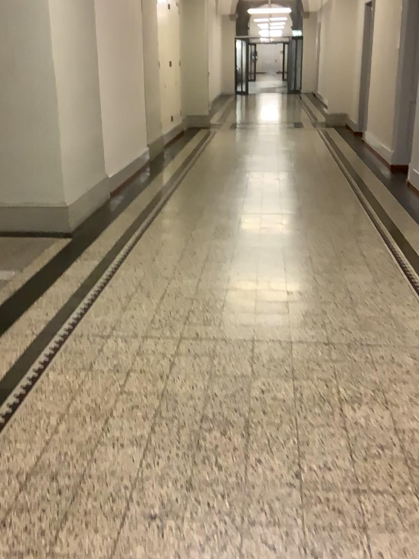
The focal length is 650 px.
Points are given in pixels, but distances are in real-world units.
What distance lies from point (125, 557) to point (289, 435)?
2.91 ft

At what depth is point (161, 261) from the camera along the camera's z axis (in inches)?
192

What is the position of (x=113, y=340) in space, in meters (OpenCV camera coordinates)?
(-0.53, 0.33, 3.56)

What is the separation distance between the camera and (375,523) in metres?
2.21

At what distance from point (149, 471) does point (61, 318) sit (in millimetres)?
1588

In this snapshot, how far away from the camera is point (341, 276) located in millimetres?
4494

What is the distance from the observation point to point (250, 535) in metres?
2.16

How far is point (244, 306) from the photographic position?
4.01 metres

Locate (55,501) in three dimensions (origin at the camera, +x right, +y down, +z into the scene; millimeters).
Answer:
(-542, 779, 2318)

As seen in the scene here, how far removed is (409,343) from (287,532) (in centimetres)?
161

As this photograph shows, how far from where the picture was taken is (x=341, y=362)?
130 inches

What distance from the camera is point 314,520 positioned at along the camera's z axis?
2.23 metres

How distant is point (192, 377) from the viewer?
3.17 m

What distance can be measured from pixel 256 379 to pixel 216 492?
0.85m

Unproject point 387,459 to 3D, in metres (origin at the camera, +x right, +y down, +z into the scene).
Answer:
(0.68, 0.68, 2.54)

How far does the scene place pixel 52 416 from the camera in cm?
284
